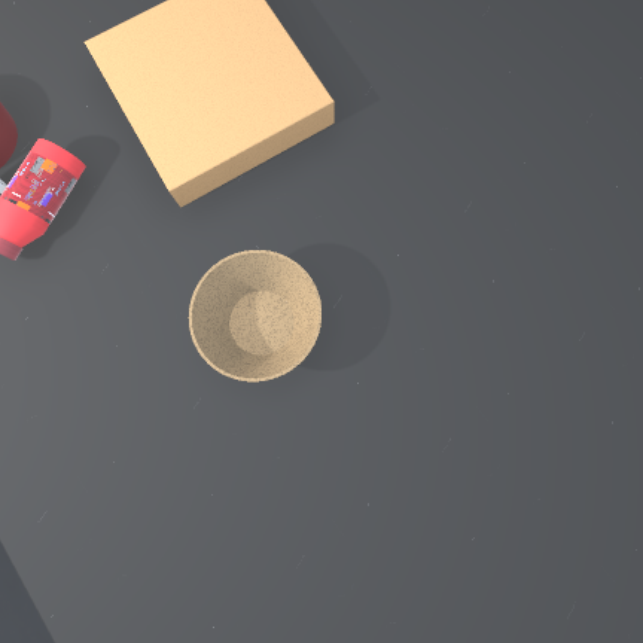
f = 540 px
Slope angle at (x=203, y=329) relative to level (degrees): 64
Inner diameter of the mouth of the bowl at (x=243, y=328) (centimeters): 10
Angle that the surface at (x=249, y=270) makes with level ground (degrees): 64
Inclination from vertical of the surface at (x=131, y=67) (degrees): 90
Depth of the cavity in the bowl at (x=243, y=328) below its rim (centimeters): 5
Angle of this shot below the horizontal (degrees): 81
